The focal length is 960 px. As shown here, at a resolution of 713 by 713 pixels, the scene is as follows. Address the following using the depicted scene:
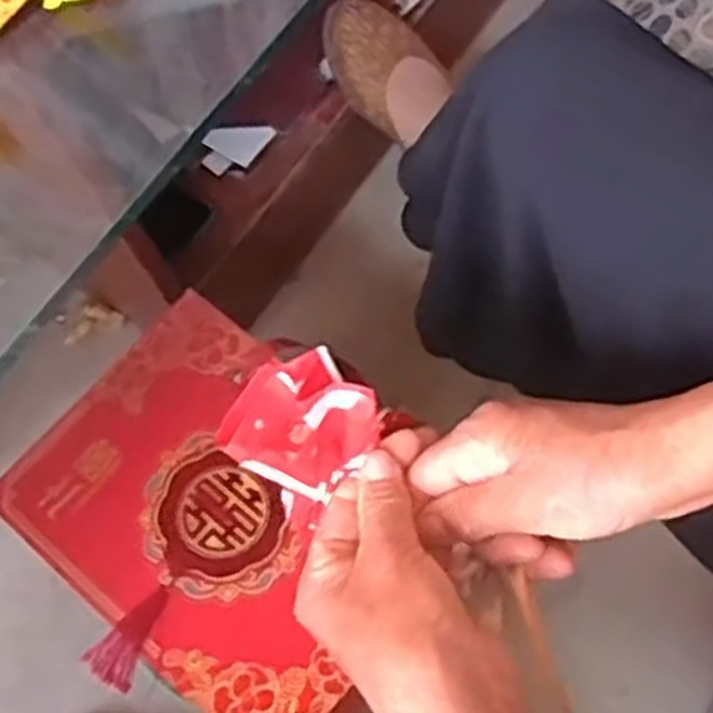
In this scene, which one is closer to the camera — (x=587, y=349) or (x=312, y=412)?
(x=312, y=412)

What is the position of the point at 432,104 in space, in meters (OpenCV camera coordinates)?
(0.069, -0.226, 0.851)

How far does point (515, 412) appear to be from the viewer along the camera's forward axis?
382 millimetres

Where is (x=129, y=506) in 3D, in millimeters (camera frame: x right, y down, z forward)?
(-142, 94, 618)

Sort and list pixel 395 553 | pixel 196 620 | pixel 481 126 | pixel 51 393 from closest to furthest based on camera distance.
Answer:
pixel 395 553 → pixel 481 126 → pixel 196 620 → pixel 51 393

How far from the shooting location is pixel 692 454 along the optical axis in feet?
1.12

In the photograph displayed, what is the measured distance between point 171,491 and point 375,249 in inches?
14.41

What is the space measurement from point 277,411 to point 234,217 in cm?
45.0

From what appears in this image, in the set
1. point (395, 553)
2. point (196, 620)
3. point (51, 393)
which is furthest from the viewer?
point (51, 393)

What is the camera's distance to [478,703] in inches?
13.14

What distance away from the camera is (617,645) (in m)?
0.73

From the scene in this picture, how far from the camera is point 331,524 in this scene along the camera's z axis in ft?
1.33

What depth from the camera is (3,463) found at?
87.7 centimetres

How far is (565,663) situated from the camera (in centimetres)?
73.9

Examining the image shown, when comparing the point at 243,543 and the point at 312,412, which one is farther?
the point at 243,543

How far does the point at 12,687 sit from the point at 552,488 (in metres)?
0.59

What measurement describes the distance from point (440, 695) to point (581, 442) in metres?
0.10

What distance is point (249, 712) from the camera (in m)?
0.56

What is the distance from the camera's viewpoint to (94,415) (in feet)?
2.11

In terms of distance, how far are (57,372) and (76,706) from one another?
0.30m

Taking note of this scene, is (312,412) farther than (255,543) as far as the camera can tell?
No

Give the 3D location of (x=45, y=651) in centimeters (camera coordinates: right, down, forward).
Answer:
(-24.9, 23.8, 79.6)

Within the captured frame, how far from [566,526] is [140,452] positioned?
1.138 feet
